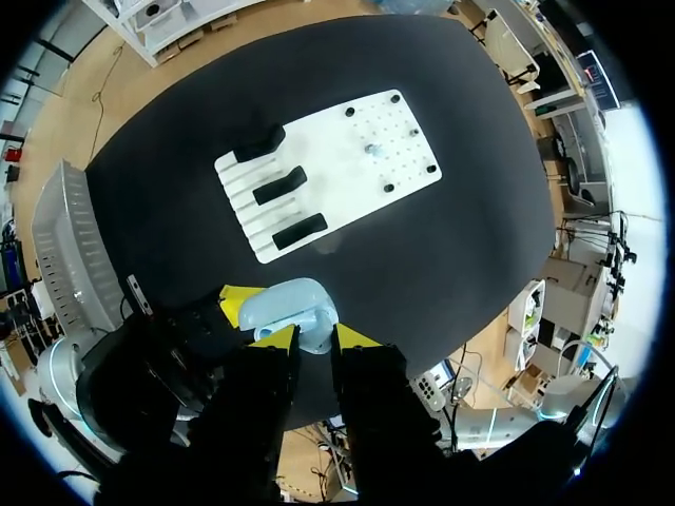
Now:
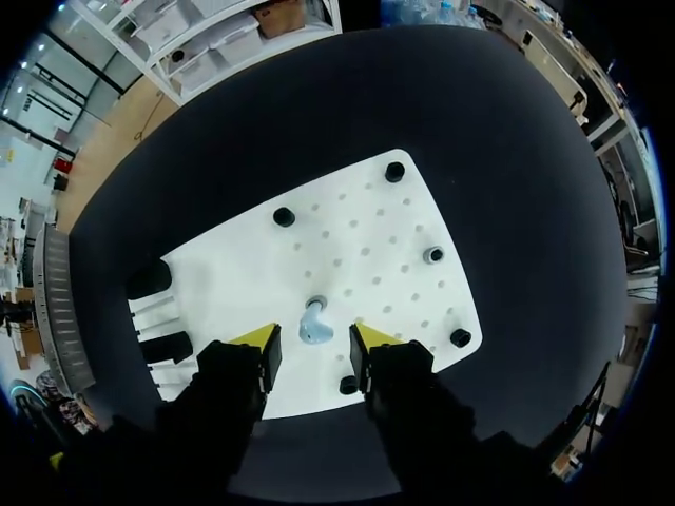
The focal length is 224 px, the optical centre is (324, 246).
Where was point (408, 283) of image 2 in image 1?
[404, 143]
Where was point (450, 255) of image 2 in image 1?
[421, 133]
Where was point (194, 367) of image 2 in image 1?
[292, 201]
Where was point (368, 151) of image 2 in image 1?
[379, 86]
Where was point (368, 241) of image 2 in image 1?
[386, 125]
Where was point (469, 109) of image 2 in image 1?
[428, 72]
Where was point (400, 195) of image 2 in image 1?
[397, 108]
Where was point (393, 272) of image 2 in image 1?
[398, 138]
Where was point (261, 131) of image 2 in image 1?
[322, 71]
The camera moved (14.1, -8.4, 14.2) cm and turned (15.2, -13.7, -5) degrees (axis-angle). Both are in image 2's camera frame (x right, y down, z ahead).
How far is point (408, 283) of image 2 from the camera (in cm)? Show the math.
In image 1: (404, 143)
Lens distortion: too large to triangulate
Depth: about 13.4 cm
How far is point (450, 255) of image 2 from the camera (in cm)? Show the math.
In image 1: (421, 133)
Lens distortion: too large to triangulate
Depth: about 13.2 cm
